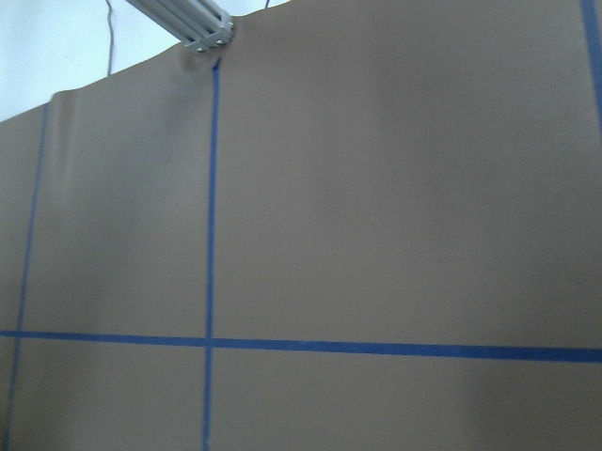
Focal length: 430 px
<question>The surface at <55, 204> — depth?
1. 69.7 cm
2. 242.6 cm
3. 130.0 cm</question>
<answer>1</answer>
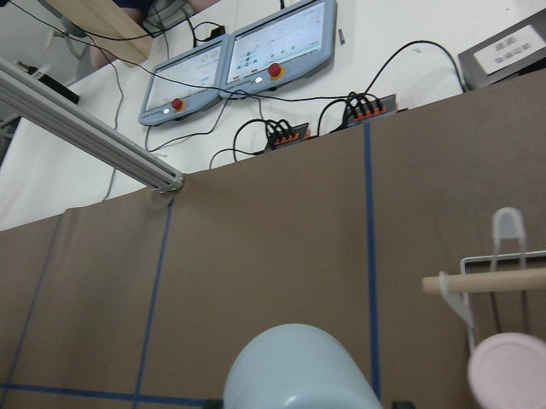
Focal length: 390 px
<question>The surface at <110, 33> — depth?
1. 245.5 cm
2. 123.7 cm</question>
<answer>2</answer>
